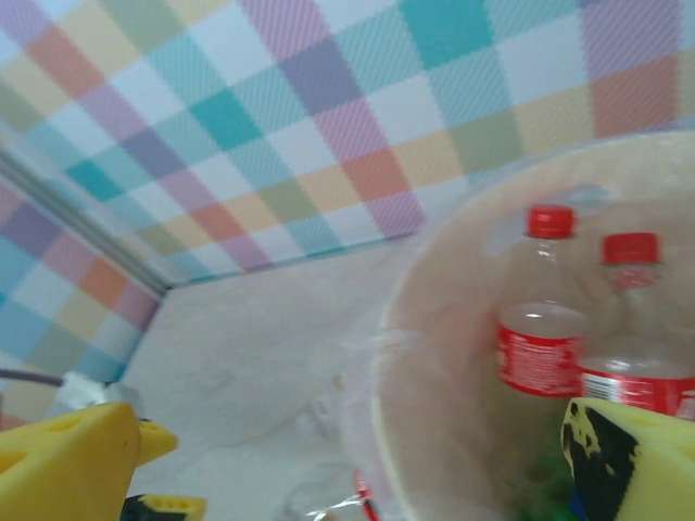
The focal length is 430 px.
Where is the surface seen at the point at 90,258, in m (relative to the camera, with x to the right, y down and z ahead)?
(-0.551, -0.007, 0.927)

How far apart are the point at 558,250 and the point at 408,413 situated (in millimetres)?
164

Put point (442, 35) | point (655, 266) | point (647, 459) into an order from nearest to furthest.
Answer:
point (647, 459)
point (655, 266)
point (442, 35)

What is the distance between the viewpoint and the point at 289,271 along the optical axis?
83.8 centimetres

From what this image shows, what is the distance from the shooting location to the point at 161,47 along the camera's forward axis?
22.76 inches

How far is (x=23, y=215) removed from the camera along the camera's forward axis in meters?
0.825

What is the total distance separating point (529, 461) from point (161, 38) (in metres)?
0.657

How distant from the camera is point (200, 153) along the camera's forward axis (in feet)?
2.345

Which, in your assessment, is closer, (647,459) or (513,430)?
(647,459)

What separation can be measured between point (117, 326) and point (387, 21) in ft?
2.758

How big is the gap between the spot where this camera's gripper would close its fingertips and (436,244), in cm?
19.9

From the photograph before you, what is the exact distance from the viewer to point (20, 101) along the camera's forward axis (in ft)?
2.295

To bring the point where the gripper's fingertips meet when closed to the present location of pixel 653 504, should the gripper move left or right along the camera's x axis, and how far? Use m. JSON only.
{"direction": "right", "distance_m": 0.048}

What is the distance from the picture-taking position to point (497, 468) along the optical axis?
1.149 ft

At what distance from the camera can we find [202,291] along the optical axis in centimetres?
94.5

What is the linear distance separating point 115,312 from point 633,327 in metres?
0.979

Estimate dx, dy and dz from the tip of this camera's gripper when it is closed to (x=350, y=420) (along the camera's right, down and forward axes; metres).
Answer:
(0.003, 0.049, 0.134)

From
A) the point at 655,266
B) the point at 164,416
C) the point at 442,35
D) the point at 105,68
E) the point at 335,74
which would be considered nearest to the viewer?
the point at 655,266

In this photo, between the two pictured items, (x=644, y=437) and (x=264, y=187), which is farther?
(x=264, y=187)

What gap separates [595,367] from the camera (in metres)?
0.254

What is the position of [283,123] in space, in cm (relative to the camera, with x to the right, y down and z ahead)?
(-8.7, -20.8, 63.7)

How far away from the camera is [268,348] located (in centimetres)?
72.7

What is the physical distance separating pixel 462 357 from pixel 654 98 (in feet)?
1.432

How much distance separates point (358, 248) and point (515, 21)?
1.427 feet

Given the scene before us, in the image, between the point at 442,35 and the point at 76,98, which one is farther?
the point at 76,98

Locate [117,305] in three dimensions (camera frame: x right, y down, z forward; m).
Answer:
(-0.511, 0.099, 0.965)

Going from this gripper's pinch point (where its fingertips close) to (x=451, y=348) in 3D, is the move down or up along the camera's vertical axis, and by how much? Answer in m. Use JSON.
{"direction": "down", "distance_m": 0.026}
